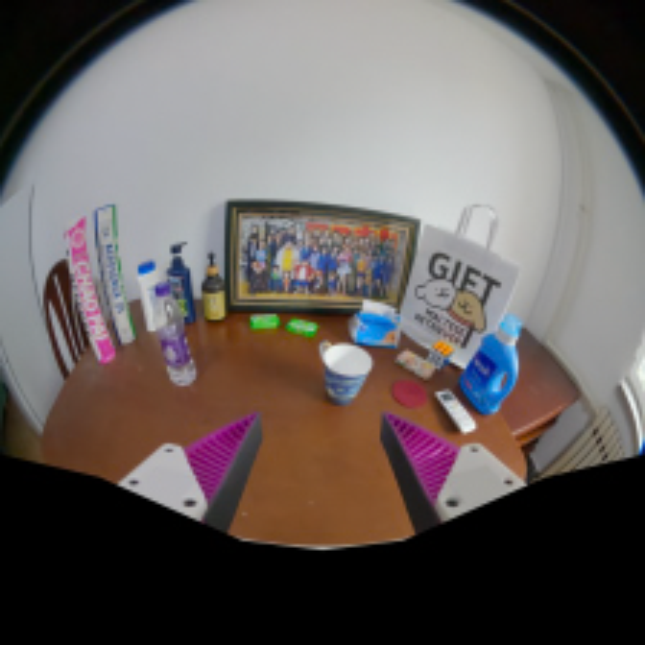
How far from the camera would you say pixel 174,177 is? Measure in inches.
23.1
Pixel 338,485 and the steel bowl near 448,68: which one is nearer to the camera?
not in this picture
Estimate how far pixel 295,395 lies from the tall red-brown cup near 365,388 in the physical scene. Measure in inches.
not in this picture
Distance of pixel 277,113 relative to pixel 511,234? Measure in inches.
41.6
